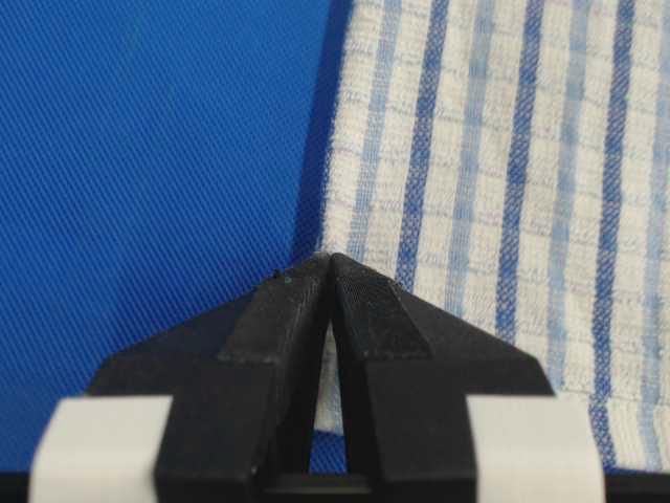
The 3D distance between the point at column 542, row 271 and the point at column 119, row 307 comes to 0.11 metres.
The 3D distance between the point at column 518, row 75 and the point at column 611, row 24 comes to 0.03 metres.
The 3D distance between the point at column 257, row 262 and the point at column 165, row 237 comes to 0.02 metres.
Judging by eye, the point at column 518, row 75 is 0.18 metres from the camera.
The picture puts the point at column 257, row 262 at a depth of 0.16 metres.
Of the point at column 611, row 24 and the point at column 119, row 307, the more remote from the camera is the point at column 611, row 24.
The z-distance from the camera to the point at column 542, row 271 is 0.17 metres.
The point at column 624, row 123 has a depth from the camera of 0.18 metres.
